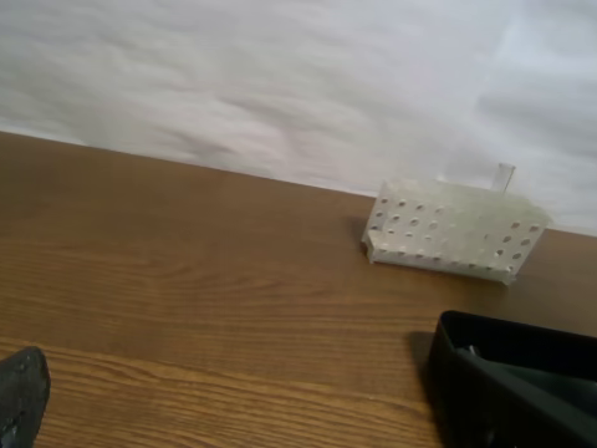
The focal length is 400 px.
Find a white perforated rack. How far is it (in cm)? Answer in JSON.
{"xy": [458, 229], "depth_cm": 46.0}
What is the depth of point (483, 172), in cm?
61.8
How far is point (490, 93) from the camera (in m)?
0.562
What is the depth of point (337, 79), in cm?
56.5
